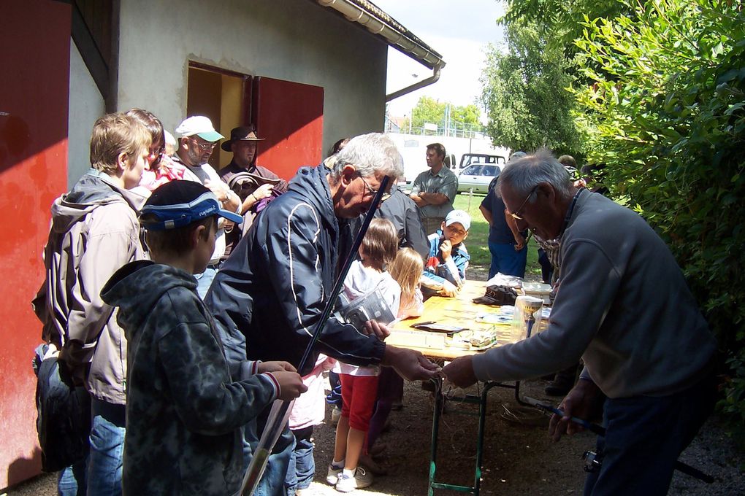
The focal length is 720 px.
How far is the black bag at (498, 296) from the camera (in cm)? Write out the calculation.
Opposite edges: (473, 299), (515, 299)
Real size ≈ 34.0 cm
Size in pixels = 515 - 473 = 42 px
Distance = focal length · real size / size in pixels = 720 · 34.0 / 42 = 582.9 cm
